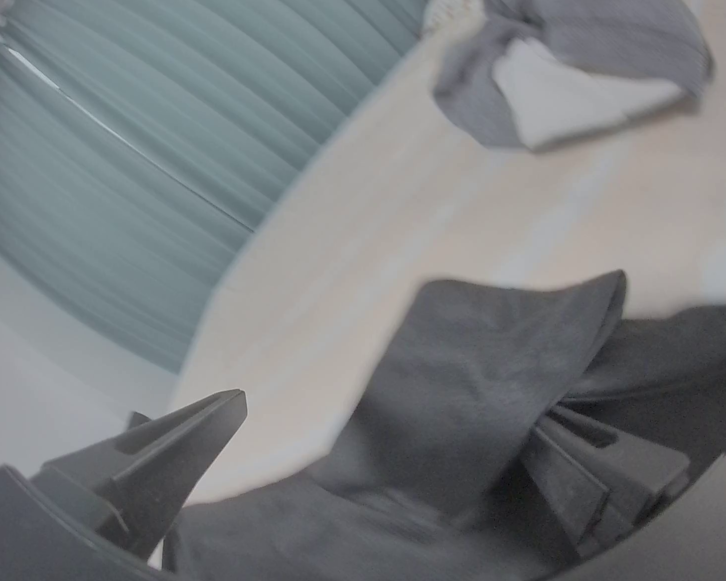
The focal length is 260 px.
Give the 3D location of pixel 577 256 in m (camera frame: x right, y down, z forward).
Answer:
(0.093, -0.012, 0.092)

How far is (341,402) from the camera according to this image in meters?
0.162

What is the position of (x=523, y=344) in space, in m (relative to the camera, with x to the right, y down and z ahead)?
(0.065, 0.023, 0.096)

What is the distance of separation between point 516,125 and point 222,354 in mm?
542

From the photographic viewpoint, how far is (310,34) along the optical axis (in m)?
0.805

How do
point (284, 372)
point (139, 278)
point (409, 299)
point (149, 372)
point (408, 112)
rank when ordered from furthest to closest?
1. point (149, 372)
2. point (139, 278)
3. point (408, 112)
4. point (284, 372)
5. point (409, 299)

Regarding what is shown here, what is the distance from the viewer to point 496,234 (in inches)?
5.21

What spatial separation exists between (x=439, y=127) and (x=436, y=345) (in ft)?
0.774

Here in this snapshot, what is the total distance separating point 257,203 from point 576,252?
1.403 metres

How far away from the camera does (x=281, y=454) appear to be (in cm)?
17.9

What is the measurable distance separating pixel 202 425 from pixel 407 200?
0.217m

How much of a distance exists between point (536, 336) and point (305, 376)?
6.80 inches

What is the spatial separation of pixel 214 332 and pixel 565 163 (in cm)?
76.4

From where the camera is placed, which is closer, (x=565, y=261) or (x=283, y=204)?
(x=565, y=261)

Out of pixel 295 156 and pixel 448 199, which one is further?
pixel 295 156

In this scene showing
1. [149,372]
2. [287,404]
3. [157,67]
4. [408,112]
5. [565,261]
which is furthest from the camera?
[149,372]

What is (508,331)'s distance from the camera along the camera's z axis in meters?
0.105

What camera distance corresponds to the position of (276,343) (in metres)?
0.285

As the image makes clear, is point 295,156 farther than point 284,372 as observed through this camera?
Yes

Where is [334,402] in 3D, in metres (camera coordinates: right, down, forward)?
(-0.019, 0.076, 0.167)

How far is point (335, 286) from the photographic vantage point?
0.803 feet

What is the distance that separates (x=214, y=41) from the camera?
72.4 cm

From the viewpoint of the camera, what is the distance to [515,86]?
0.117 m
